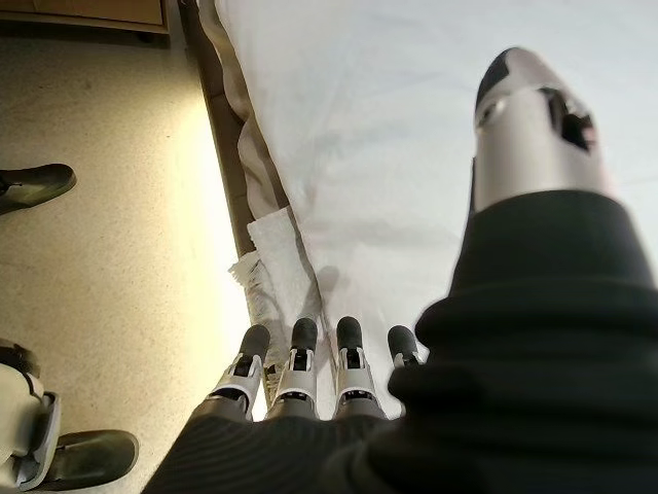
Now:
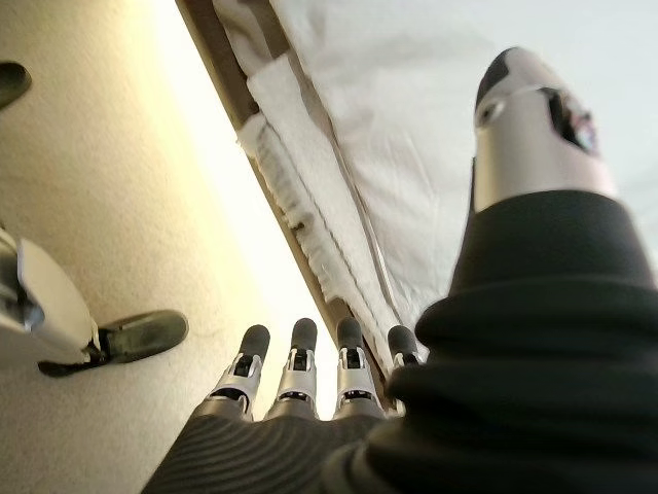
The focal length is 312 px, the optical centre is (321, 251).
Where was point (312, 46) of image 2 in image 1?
[307, 208]
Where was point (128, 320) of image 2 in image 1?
[74, 438]
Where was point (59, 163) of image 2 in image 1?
[71, 257]
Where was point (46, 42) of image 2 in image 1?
[101, 154]
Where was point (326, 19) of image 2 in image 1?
[321, 189]
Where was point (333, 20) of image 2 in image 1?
[328, 192]
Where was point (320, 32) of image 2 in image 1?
[315, 199]
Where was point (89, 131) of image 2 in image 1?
[111, 231]
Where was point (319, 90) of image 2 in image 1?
[309, 247]
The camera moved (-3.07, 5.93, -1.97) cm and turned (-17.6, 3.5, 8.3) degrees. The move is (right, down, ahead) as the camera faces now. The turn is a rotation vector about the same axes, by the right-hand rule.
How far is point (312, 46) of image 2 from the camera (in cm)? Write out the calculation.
In image 1: (307, 208)
Lens distortion: small
Without the rotation = (307, 208) rotated by (17.6, -3.5, -8.3) degrees = (271, 107)
Disparity in y = 107 - 46 = 61 px
Pixels from centre = 107 - 251 = -144 px
Depth = (focal length * move down - pixels from centre * move ahead) / disparity = (312 * 5.93 - (-144) * (-1.97)) / 61 = (1850.16 - 283.68) / 61 = 1566.48 / 61 = 25.7 cm
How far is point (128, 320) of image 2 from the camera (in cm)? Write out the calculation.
In image 1: (74, 438)
Lens distortion: small
Without the rotation = (74, 438) rotated by (17.6, -3.5, -8.3) degrees = (99, 361)
Disparity in y = 361 - 320 = 41 px
Pixels from centre = 361 - 251 = 110 px
Depth = (focal length * move down - pixels from centre * move ahead) / disparity = (312 * 5.93 - 110 * (-1.97)) / 41 = (1850.16 - (-216.7)) / 41 = 2066.86 / 41 = 50.4 cm
